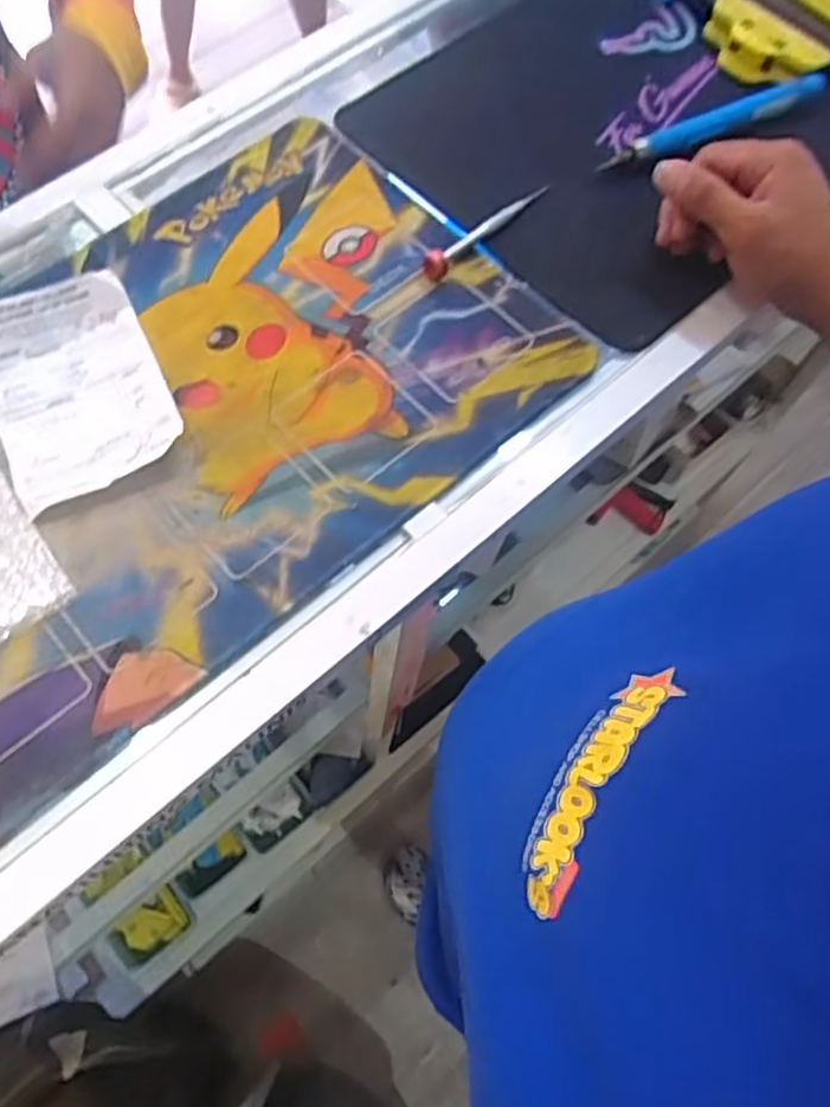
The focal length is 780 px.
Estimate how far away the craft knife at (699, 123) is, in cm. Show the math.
Opposite edges: (602, 170), (827, 76)
Physical size across the line of sight ≈ 17.6 cm
Size in the image = √((827 - 602)² + (170 - 76)²) = 244 px
Distance = focal length · physical size / size in the image = 780 · 17.6 / 244 = 56.3 cm
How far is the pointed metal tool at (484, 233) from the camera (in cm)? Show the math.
Opposite edges: (428, 281), (542, 186)
Physical size across the line of sight ≈ 10.0 cm
Size in the image = √((542 - 428)² + (281 - 186)²) = 148 px
Distance = focal length · physical size / size in the image = 780 · 10.0 / 148 = 52.7 cm
